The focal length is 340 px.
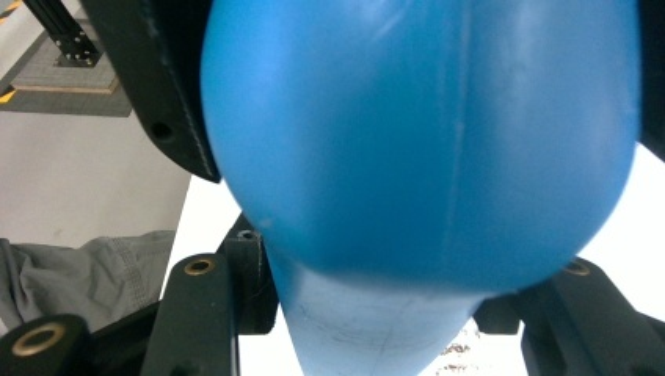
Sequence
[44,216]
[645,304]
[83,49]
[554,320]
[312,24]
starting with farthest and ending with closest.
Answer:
[83,49] > [44,216] > [645,304] > [554,320] > [312,24]

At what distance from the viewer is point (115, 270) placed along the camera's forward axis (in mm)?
400

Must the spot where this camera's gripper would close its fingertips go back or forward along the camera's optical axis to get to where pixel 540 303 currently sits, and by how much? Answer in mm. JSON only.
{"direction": "back", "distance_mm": 47}

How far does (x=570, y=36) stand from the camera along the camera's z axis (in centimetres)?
4.0

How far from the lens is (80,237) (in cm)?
103.2

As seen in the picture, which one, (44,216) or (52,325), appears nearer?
(52,325)

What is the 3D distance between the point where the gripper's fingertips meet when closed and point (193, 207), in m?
0.261

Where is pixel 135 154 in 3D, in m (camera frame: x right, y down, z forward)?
(-0.692, -0.118, 1.196)

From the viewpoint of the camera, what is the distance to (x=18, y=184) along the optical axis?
1.134 meters

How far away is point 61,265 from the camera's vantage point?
1.254 ft

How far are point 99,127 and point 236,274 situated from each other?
1474mm

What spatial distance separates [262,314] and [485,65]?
2.64 inches

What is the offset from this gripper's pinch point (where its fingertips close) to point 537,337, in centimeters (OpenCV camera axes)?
(3.2, 2.3, -4.5)

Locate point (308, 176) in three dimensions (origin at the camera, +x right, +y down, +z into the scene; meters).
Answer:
(-0.003, -0.001, 0.044)

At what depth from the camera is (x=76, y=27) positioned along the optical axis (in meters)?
1.332

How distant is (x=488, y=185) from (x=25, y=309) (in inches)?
18.29

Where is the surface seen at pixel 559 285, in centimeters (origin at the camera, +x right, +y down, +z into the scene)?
(4.4, 1.9, 6.5)

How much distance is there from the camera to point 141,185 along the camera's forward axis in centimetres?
112.4

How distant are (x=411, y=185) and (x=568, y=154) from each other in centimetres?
2.1

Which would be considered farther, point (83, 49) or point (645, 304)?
point (83, 49)

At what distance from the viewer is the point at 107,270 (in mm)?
396

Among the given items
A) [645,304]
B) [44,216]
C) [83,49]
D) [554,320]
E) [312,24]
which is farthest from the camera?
[83,49]

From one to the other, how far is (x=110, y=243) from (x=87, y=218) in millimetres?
802

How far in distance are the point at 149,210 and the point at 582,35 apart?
1200mm

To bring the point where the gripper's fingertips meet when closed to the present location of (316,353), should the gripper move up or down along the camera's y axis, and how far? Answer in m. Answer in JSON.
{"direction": "down", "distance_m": 0.037}

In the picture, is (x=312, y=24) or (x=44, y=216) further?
(x=44, y=216)

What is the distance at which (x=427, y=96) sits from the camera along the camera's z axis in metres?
0.040
